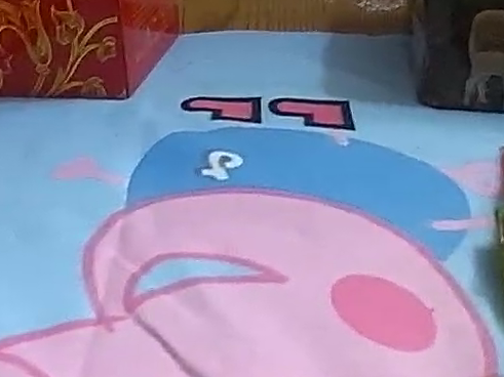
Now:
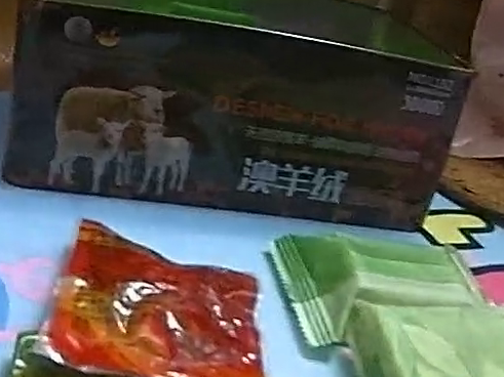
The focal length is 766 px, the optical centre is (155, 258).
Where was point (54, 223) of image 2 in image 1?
[482, 135]
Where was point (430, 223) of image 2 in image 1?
out of view
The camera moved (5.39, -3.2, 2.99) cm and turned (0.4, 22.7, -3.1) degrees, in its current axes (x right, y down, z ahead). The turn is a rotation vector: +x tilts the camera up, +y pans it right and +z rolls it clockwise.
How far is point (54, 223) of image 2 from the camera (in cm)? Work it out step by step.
Match in image 1: (482, 135)
Lens distortion: too large to triangulate
Depth: about 30.3 cm
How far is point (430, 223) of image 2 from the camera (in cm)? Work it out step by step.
Match in image 1: out of view, so can't triangulate
Depth: about 36.8 cm
